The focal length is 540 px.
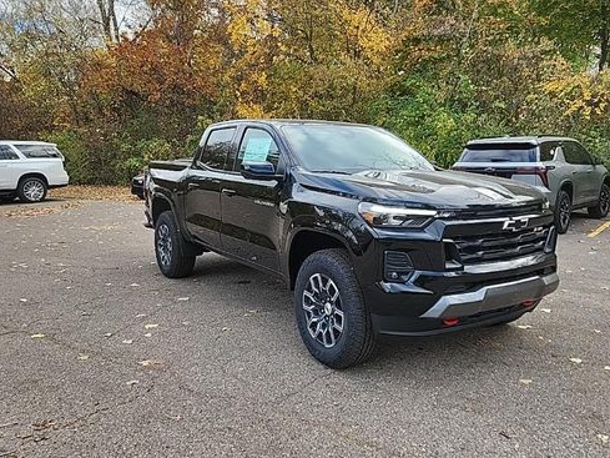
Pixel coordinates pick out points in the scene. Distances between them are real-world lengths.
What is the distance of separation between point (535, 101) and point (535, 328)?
987 centimetres

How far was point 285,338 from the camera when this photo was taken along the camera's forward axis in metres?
4.27

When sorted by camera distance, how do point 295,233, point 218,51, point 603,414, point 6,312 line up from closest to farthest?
point 603,414, point 295,233, point 6,312, point 218,51

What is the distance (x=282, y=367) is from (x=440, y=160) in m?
10.0

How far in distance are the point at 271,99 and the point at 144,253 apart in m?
8.49

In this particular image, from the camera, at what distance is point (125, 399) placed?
3.32 m

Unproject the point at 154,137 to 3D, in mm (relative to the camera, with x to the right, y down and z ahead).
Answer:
(-5144, -3129, 18668)

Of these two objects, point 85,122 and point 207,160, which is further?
point 85,122

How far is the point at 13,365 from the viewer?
3.89 m

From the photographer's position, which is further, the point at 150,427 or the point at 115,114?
the point at 115,114

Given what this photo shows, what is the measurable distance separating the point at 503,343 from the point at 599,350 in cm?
69

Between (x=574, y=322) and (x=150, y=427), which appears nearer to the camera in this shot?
(x=150, y=427)

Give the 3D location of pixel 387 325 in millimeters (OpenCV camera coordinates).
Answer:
(512, 594, 3305)

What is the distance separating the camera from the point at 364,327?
3410mm

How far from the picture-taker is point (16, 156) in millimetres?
14765

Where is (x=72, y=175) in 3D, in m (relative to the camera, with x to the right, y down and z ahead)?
(-8.18, -1.91, 19.53)

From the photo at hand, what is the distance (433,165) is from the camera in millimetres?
4835

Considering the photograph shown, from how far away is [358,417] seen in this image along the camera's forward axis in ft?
9.98

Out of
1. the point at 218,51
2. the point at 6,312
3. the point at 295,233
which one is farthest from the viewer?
the point at 218,51

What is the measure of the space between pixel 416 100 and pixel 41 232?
30.0 feet

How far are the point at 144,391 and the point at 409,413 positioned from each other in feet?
5.38

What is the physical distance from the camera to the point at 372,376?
3.54 metres

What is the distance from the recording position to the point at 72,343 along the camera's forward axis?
14.0 feet
